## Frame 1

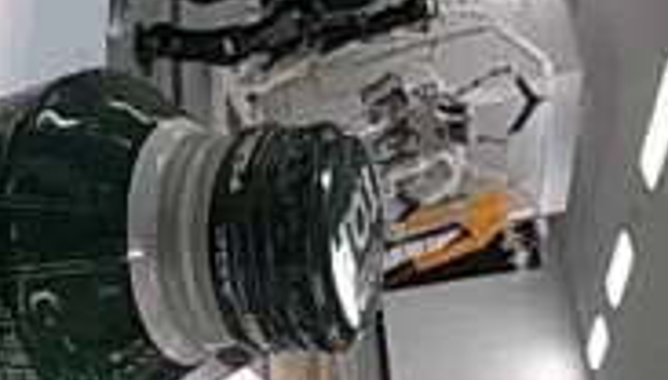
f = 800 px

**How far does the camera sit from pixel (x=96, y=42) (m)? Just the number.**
0.44

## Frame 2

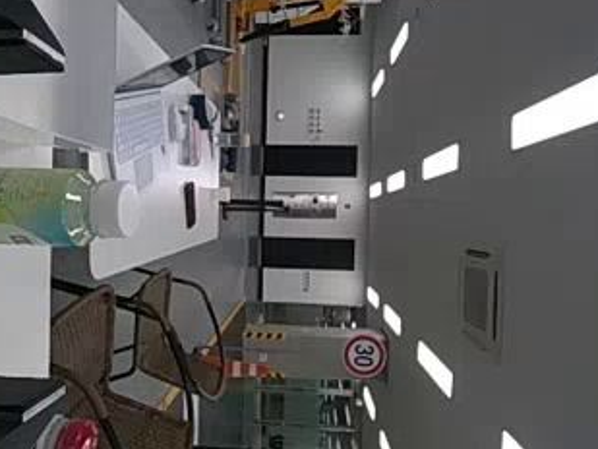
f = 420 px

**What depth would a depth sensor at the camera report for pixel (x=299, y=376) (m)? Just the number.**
7.38

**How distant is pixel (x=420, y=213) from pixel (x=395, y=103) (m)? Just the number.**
2.72

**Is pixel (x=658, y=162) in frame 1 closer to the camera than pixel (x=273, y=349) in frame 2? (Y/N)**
Y

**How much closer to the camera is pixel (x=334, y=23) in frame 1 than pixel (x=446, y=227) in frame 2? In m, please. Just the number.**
1.35

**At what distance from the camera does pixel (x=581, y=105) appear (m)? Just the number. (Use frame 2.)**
2.50

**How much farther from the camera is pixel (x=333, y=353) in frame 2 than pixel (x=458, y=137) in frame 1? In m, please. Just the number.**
3.47

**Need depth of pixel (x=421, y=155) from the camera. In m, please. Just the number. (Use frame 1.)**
4.12

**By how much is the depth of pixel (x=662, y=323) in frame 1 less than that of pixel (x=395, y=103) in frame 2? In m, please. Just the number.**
1.22

